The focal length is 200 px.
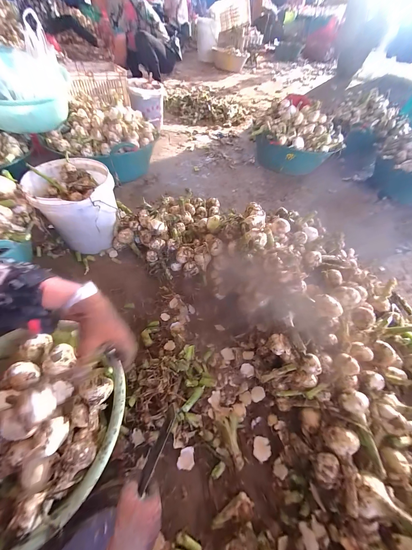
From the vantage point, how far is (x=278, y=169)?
1229 millimetres

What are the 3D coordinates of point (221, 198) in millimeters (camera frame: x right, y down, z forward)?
(78, -391, 1031)

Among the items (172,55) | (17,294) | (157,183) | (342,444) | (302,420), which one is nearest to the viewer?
(17,294)

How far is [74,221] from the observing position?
608mm

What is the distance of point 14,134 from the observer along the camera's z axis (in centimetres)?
80.2

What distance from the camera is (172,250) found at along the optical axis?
26.75 inches

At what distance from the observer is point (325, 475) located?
36.6cm

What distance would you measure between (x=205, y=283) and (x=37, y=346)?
0.451 m

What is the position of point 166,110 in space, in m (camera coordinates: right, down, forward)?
(-0.324, -1.334, 1.625)

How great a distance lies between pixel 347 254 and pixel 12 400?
3.347 ft

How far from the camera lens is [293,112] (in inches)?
43.89

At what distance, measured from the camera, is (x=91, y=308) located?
312 mm

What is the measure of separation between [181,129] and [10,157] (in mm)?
1144

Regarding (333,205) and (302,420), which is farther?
(333,205)

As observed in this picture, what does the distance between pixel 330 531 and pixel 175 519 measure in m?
0.277

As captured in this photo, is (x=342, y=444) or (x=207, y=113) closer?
(x=342, y=444)

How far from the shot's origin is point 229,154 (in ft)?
4.399

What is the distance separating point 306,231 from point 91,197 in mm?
736

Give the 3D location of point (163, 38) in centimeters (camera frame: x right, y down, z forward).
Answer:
(-32.6, -182.5, 154.7)

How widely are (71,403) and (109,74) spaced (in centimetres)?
182.7

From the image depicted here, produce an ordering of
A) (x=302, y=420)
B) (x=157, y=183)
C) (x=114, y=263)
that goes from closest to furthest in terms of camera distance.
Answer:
(x=302, y=420)
(x=114, y=263)
(x=157, y=183)

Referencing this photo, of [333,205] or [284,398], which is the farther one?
[333,205]

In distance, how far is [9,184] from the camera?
0.554 metres
